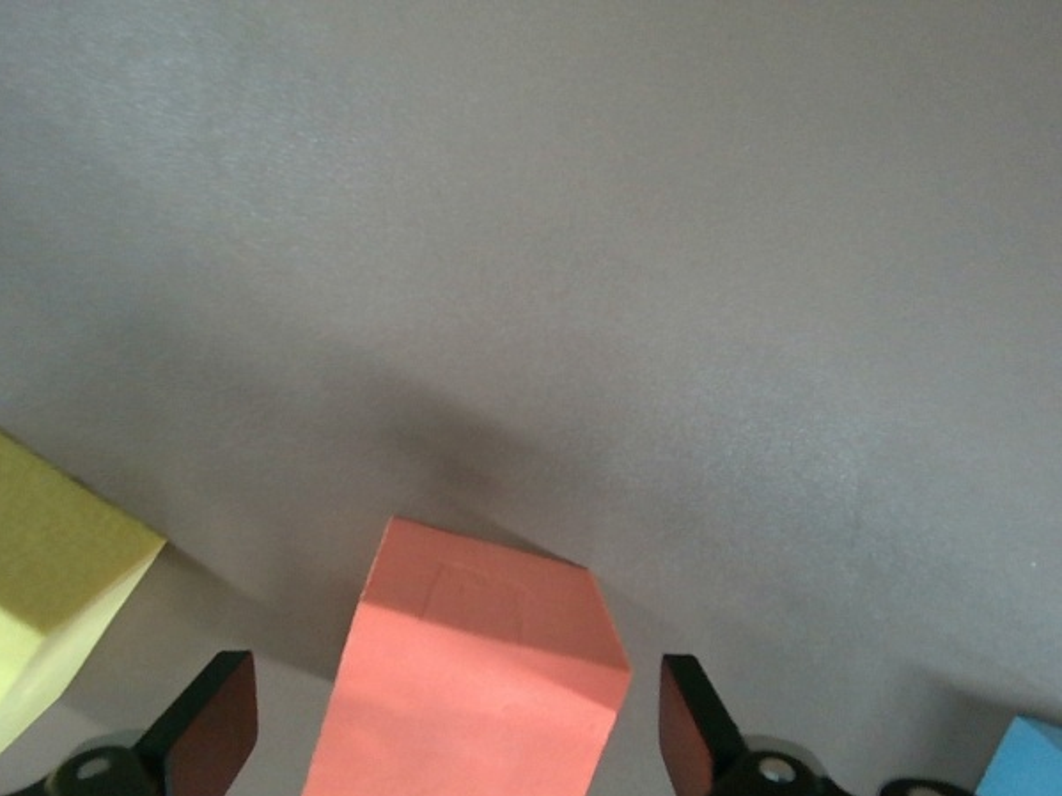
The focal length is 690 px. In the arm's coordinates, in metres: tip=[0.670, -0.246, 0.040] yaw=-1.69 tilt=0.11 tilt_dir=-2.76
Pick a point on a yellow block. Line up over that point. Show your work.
Yellow block: pixel (36, 562)
Where the gripper would land: (457, 692)
Offset right in the image ≈ -0.096 m
Offset up in the image ≈ 0.035 m
Image right, in the arm's axes = (cos(yaw), sin(yaw)) = (cos(-1.69), sin(-1.69)) = (-0.119, -0.993)
Image up, in the arm's axes = (-sin(yaw), cos(yaw)) = (0.993, -0.119)
Move = offset right · image right + offset up · image up = -0.096 · (-0.119, -0.993) + 0.035 · (0.993, -0.119) = (0.046, 0.091) m
Target = tip + move = (0.670, -0.246) + (0.046, 0.091) = (0.716, -0.155) m
Length of the move = √(0.046² + 0.091²) = 0.102 m
Lined up already (within 0.02 m)? 0.102 ≥ 0.02, so no
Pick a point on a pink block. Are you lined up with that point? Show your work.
Pink block: pixel (481, 686)
Where the gripper would land: (457, 692)
Offset right in the image ≈ 0.006 m
Offset up in the image ≈ 0.011 m
Image right, in the arm's axes = (cos(yaw), sin(yaw)) = (cos(-1.69), sin(-1.69)) = (-0.119, -0.993)
Image up, in the arm's axes = (-sin(yaw), cos(yaw)) = (0.993, -0.119)
Move = offset right · image right + offset up · image up = 0.006 · (-0.119, -0.993) + 0.011 · (0.993, -0.119) = (0.010, -0.007) m
Target = tip + move = (0.670, -0.246) + (0.010, -0.007) = (0.680, -0.253) m
Length of the move = √(0.010² + (-0.007)²) = 0.012 m
Lined up (within 0.02 m)? 0.012 < 0.02, so yes
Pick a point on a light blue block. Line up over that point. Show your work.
Light blue block: pixel (1020, 788)
Where the gripper would land: (457, 692)
Offset right in the image ≈ 0.176 m
Offset up in the image ≈ -0.063 m
Image right, in the arm's axes = (cos(yaw), sin(yaw)) = (cos(-1.69), sin(-1.69)) = (-0.119, -0.993)
Image up, in the arm's axes = (-sin(yaw), cos(yaw)) = (0.993, -0.119)
Move = offset right · image right + offset up · image up = 0.176 · (-0.119, -0.993) + (-0.063) · (0.993, -0.119) = (-0.084, -0.167) m
Target = tip + move = (0.670, -0.246) + (-0.084, -0.167) = (0.586, -0.413) m
Length of the move = √((-0.084)² + (-0.167)²) = 0.187 m
Lined up already (within 0.02 m)? 0.187 ≥ 0.02, so no
